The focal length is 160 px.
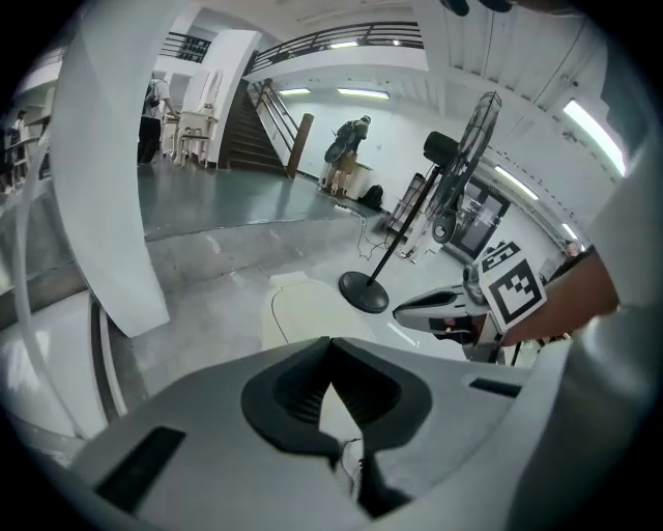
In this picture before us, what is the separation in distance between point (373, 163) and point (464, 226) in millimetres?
3821

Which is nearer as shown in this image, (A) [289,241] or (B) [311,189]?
(A) [289,241]

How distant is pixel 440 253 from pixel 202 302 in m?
4.881

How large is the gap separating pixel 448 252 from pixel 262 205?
5.528m

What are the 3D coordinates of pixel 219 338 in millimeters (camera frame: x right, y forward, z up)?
(-454, 530, -327)

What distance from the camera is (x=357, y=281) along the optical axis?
116.4cm

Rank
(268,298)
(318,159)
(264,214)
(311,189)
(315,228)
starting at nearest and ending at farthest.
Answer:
(268,298)
(264,214)
(315,228)
(311,189)
(318,159)

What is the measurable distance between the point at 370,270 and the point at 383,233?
163.2 cm

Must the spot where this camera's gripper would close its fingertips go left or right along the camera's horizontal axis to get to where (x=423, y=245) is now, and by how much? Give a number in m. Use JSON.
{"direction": "right", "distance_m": 1.365}

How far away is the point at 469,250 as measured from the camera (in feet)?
13.651

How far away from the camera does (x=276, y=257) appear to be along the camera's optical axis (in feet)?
3.608

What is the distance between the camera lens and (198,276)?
677 millimetres

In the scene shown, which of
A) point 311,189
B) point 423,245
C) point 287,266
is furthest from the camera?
point 311,189

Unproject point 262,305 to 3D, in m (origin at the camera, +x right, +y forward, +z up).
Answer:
(-0.340, 0.758, -0.235)

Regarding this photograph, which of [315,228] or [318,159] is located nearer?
[315,228]

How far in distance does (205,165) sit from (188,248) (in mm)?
1918

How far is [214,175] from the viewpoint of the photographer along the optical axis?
140.3 centimetres

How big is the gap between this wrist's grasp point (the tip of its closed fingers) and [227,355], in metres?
0.645

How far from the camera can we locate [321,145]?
3661mm

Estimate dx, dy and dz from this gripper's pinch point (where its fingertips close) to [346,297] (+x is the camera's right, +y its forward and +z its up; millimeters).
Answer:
(117, 911, -194)

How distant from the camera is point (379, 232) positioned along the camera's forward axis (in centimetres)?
283.3

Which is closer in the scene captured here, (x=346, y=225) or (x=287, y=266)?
(x=287, y=266)

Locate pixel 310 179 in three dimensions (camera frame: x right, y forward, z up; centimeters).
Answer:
(-45.8, 376.4, 209.3)

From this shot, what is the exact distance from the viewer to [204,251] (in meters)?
0.642

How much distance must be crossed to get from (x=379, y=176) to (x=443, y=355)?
3.395 metres

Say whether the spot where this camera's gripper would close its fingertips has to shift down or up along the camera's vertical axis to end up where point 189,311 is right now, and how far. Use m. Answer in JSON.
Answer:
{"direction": "down", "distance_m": 0.182}

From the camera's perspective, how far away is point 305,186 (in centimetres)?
256.2
